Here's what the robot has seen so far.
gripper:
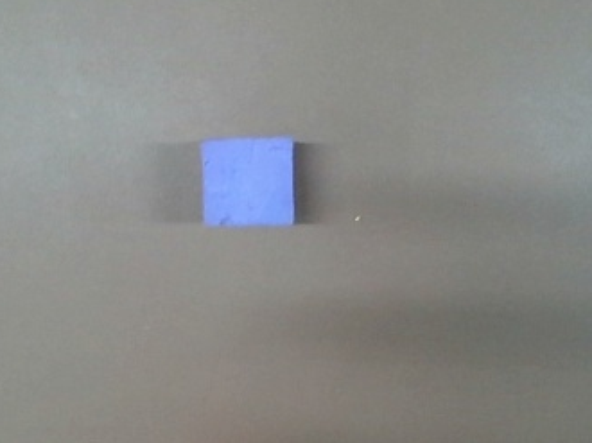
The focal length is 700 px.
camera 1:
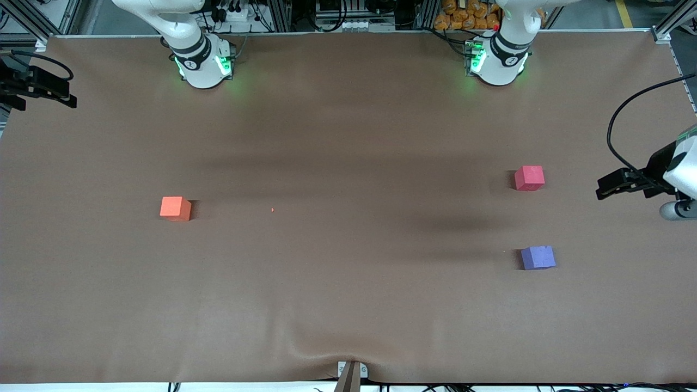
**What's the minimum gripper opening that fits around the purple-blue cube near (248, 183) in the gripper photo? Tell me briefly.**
Around 6.1 cm, I'd say.

